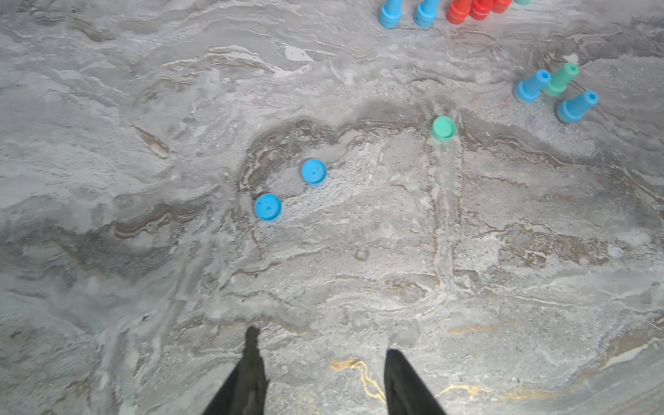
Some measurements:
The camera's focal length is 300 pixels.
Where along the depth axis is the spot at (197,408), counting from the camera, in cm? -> Maybe 25.0 cm.
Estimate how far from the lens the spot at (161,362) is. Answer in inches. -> The camera is 10.1 in from the spot at (161,362).
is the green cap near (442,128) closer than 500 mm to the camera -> Yes
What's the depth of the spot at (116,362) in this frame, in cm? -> Roughly 25.2 cm from the viewpoint.
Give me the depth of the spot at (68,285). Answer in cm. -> Roughly 26.5 cm.
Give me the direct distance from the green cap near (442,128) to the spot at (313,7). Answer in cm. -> Approximately 21.9 cm.
